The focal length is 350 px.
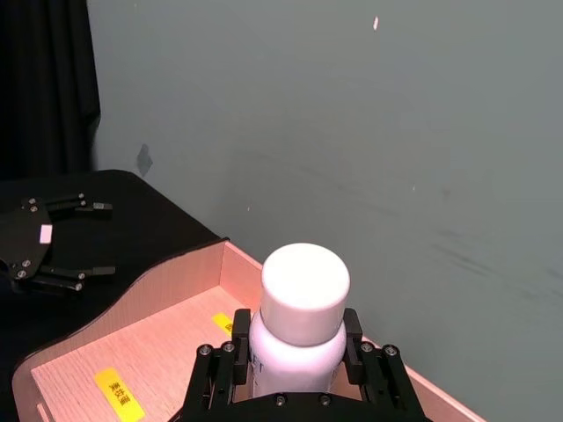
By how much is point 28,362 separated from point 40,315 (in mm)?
176

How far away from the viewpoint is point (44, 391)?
23.4cm

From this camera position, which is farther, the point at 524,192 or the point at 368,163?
the point at 368,163

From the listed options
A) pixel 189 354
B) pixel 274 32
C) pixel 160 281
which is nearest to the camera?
pixel 189 354

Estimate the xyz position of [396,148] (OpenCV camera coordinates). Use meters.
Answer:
(0.128, -0.069, 0.377)

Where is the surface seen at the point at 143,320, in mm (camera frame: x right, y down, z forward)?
(-120, 97, 305)

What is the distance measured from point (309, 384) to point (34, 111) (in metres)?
0.936

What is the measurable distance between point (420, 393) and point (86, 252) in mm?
474

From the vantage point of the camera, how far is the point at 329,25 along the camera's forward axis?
40.1 centimetres

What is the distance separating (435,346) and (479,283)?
0.097 meters

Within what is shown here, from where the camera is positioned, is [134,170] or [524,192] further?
[134,170]

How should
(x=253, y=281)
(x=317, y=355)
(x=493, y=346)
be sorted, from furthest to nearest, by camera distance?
1. (x=493, y=346)
2. (x=253, y=281)
3. (x=317, y=355)

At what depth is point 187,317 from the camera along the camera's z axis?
1.046 feet

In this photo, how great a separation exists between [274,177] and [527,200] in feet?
1.018

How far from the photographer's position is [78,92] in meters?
0.830

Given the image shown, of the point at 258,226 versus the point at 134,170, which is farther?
the point at 134,170

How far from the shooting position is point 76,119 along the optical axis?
84.3 centimetres

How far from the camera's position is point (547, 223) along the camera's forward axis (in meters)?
0.299

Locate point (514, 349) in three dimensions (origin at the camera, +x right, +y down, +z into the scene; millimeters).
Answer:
(231, 136, 337)

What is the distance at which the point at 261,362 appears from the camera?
0.136 metres

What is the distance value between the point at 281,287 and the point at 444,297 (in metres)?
0.313

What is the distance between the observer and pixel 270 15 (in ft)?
1.494

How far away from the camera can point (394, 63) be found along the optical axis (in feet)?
1.182
